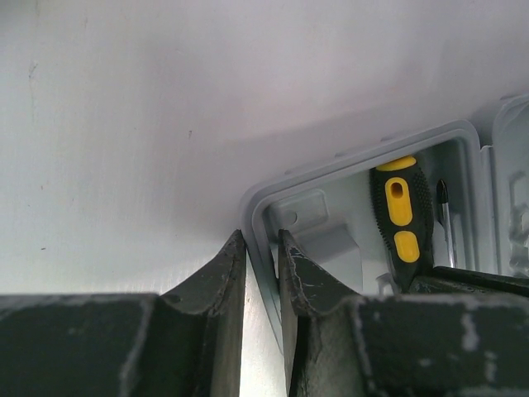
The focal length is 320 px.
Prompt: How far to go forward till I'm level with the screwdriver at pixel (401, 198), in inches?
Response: 0.6 in

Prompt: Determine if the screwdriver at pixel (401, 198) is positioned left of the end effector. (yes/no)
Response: no

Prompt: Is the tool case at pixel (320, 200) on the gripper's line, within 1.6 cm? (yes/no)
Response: no

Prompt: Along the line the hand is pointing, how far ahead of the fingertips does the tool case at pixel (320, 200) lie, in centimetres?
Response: 1.7 cm

